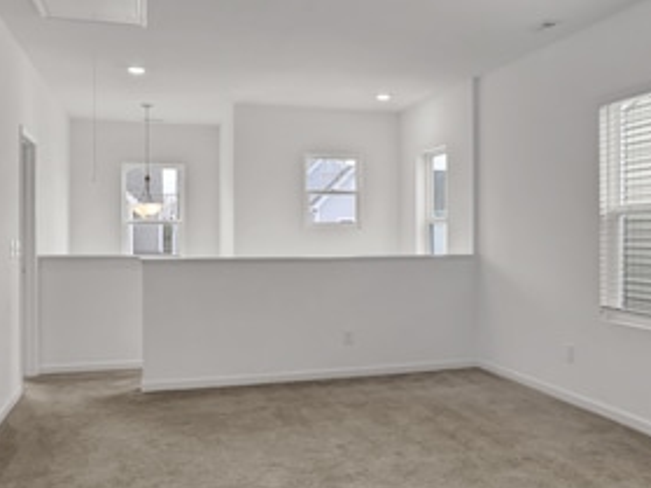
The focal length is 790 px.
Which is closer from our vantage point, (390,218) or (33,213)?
(33,213)

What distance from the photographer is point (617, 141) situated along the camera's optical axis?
4.82m

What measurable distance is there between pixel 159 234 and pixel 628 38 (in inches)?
258

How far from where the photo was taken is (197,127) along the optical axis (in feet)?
32.7

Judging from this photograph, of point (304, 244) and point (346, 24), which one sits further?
point (304, 244)

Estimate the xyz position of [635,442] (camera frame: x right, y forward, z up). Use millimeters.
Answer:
(1746, 4242, -1119)

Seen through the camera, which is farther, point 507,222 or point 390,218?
point 390,218

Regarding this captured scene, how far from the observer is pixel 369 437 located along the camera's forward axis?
4.64 meters

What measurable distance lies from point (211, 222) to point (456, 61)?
4.56 meters

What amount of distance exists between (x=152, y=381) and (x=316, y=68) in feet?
9.24

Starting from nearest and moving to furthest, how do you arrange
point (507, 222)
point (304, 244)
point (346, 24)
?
point (346, 24), point (507, 222), point (304, 244)

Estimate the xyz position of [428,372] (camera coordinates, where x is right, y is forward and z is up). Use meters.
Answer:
(0.90, 6.73, -1.10)

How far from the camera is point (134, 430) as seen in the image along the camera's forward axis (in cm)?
508

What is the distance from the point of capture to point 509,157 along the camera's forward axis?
624 cm

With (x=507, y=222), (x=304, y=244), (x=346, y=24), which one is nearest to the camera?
(x=346, y=24)

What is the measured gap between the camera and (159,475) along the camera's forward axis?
161 inches

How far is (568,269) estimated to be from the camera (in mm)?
5366

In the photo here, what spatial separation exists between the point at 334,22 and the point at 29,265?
3.50 m

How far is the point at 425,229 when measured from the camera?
8.40m

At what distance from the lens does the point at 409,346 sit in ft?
22.4

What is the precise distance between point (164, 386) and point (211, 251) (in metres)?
3.73

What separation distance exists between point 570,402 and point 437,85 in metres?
3.30

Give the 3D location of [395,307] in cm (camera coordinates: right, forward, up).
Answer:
(62, 680, -54)
